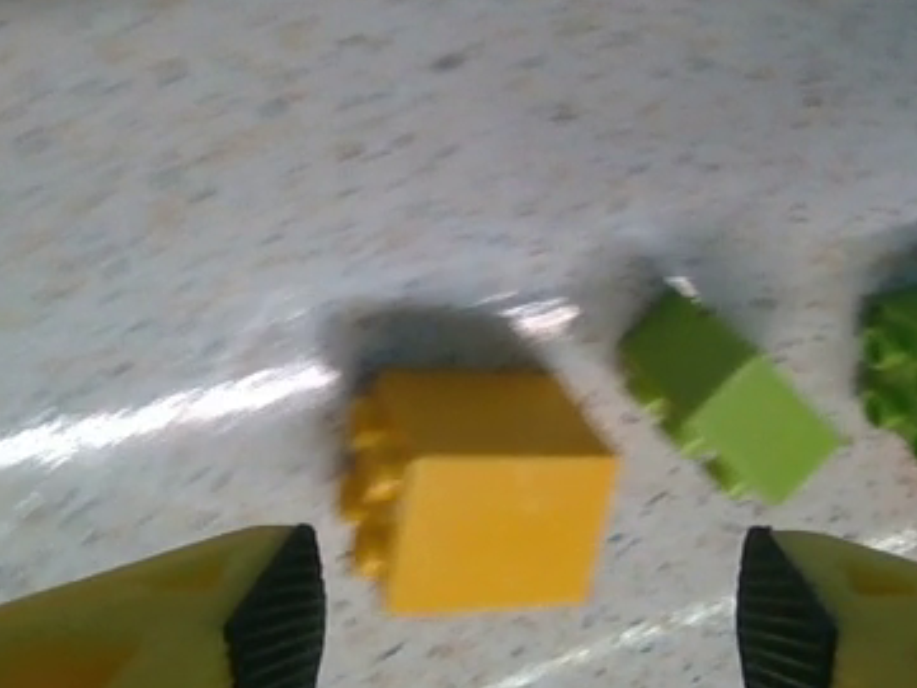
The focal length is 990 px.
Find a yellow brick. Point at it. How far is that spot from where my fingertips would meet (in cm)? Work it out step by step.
Where the fingertips would meet: at (531, 577), depth ~ 9.3 cm
Yellow brick: at (476, 491), depth ~ 16.5 cm
Forward = object depth - fingertip depth = 16.5 - 9.3 = 7.2 cm
Right of the fingertips ~ -0.8 cm
Down from the fingertips ~ 1.2 cm
Distance = sqrt(forward**2 + right**2 + down**2) = sqrt(7.2**2 + (-0.8)**2 + 1.2**2) = 7.3 cm
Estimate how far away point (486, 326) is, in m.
0.193
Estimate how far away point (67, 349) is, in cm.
16.8
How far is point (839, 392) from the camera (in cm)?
22.6
